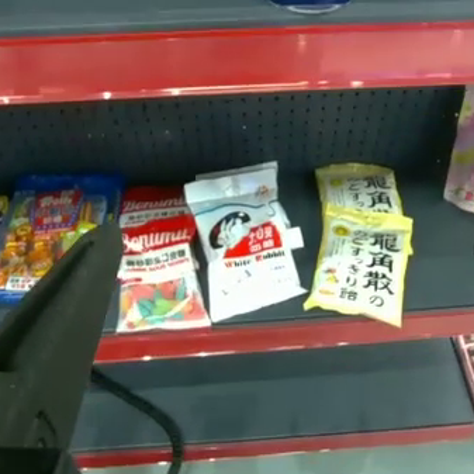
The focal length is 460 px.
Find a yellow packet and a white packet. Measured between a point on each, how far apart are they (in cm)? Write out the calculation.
Yellow packet: at (367, 238), depth ≈ 69.9 cm
White packet: at (255, 280), depth ≈ 65.5 cm
Gap across the image ≈ 18.0 cm
Depth gap = 69.9 − 65.5 = 4.4 cm
Total distance = √(gap across the image² + depth gap²) = √(18.0² + 4.4²) = 18.5 cm
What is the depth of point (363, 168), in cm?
79.8
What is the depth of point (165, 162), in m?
0.776
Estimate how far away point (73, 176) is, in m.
0.761
